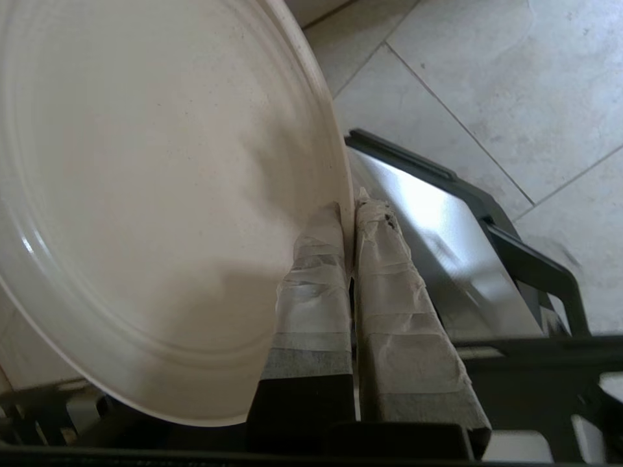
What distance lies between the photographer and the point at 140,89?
0.18 meters

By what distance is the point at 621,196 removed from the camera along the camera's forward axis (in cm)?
55.3

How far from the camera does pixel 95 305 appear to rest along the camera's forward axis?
207mm

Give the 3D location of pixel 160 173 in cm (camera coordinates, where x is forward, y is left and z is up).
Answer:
(19.5, 7.1, 2.8)

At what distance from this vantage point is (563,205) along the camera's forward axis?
23.06 inches

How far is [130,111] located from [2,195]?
2.93 inches

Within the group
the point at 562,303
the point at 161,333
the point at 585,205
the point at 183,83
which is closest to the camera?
the point at 183,83

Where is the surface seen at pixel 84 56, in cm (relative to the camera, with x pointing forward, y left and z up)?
(17.6, 9.6, 7.5)

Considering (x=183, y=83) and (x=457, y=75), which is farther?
(x=457, y=75)

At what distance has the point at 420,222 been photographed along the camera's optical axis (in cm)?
42.9

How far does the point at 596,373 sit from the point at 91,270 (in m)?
0.27

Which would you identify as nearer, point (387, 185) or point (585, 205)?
point (387, 185)

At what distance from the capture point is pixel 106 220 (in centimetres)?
20.7

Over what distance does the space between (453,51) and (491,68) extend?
0.187 ft

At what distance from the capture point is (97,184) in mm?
203

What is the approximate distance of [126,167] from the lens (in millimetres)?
199

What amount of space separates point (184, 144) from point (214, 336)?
90 millimetres

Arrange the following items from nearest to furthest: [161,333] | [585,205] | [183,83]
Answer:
[183,83]
[161,333]
[585,205]

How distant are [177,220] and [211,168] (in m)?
0.03

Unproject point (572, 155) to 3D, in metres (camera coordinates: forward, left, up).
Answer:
(0.561, -0.357, 0.107)

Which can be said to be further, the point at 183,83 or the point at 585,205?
the point at 585,205

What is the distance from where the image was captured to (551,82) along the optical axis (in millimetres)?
544

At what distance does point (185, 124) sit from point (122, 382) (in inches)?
4.79
